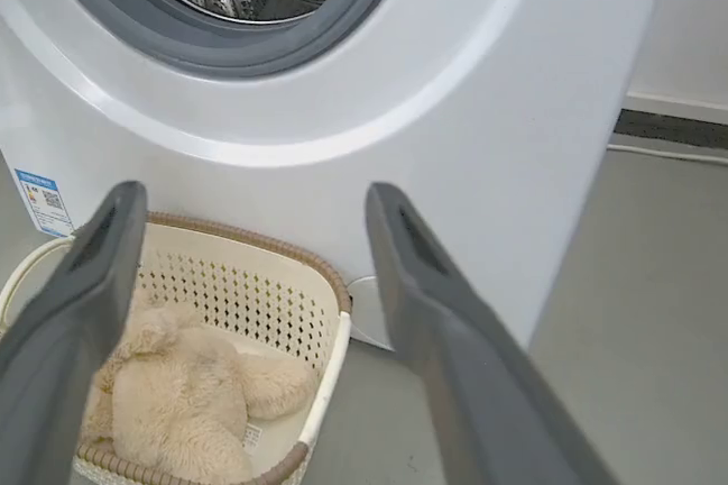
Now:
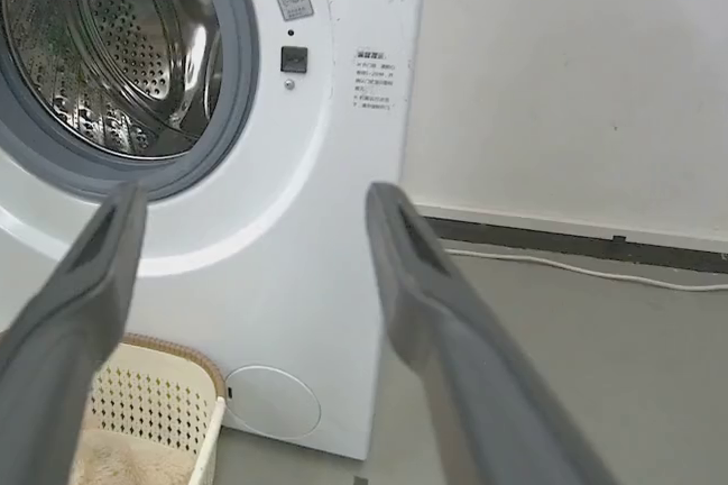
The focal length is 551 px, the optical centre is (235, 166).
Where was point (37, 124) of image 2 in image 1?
out of view
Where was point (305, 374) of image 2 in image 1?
hidden
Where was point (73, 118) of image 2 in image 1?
out of view
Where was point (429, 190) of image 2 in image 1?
[596, 70]
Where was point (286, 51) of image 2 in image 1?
out of view
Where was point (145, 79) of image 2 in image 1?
out of view
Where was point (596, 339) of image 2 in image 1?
out of view
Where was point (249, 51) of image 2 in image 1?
out of view
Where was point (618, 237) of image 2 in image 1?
out of view
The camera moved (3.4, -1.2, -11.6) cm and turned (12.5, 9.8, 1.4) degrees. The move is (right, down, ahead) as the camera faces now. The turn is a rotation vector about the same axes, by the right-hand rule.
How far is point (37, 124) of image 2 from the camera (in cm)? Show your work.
In image 1: out of view, so can't triangulate
Depth ≈ 64.8 cm
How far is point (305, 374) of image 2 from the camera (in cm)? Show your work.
In image 1: hidden, so can't triangulate
Depth ≈ 58.7 cm
